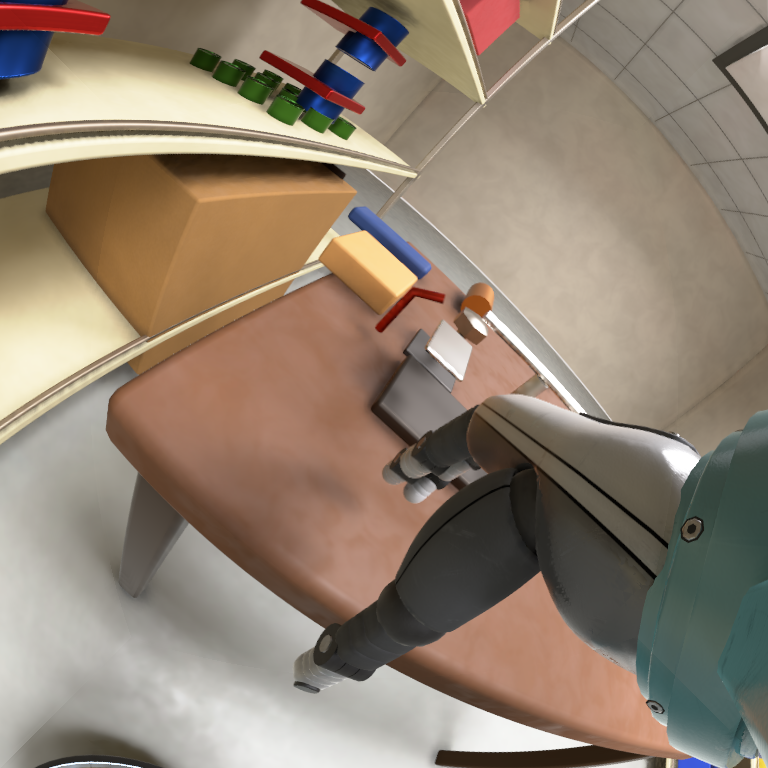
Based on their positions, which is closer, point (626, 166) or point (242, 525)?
point (242, 525)

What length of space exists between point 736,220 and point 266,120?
5401 millimetres

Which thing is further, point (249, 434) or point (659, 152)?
point (659, 152)

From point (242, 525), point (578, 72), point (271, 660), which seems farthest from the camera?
point (578, 72)

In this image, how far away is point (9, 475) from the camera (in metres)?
0.529

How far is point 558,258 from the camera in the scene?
14.329 ft

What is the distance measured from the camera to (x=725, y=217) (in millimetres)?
3128

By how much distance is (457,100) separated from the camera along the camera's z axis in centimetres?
379.3

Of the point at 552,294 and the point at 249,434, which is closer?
the point at 249,434

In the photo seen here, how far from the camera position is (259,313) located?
0.295 meters

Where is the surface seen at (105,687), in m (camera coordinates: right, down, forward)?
(-0.564, 0.615, 0.425)

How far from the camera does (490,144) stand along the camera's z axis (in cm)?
396.2

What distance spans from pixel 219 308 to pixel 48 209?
2.258 feet

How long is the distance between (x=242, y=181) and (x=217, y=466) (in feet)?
2.511

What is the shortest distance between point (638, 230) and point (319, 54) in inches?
166.09

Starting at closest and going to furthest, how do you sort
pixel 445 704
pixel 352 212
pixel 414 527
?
pixel 414 527 < pixel 352 212 < pixel 445 704

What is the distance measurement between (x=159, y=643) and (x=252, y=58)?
276.9cm

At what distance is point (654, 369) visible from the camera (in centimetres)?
450.8

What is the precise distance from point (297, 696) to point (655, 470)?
99.9cm

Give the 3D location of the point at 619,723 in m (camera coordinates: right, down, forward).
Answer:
(0.269, 0.387, 0.238)

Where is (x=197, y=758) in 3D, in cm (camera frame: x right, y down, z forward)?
(-39.3, 79.0, 43.0)

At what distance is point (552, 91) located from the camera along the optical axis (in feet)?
10.968

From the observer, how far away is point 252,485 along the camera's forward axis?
0.659ft
